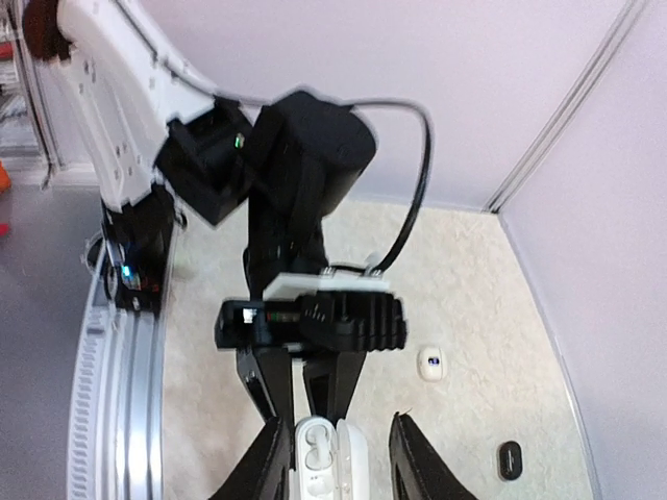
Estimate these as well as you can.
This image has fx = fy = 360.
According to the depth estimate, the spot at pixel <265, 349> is 18.7 centimetres from the camera.
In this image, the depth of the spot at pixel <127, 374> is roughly 39.7 centimetres.
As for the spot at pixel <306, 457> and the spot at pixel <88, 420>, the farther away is the spot at pixel <88, 420>.
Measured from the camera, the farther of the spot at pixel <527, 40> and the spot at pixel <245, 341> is the spot at pixel <527, 40>.
